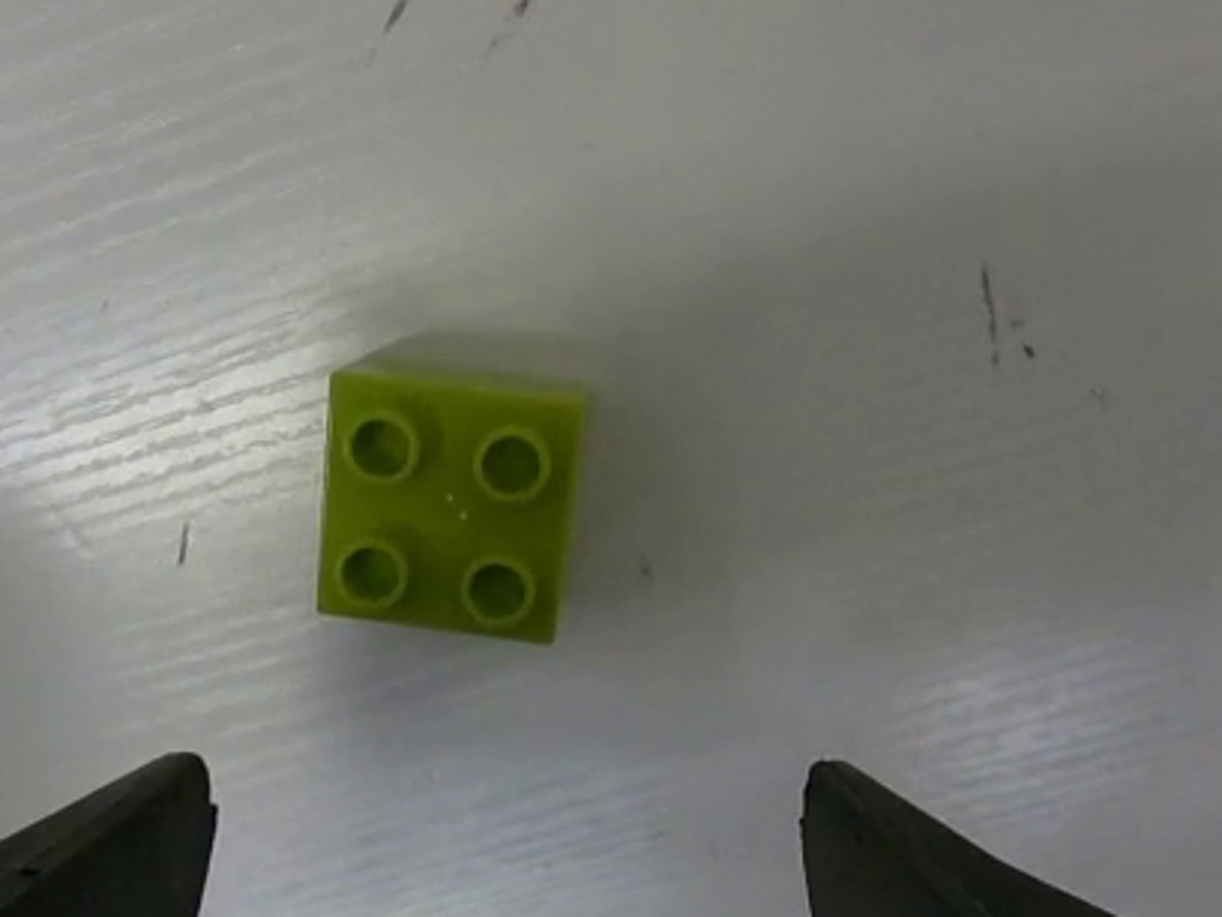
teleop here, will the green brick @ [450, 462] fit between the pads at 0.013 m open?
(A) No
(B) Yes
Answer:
A
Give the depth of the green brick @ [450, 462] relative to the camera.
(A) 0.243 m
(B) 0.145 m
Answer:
B
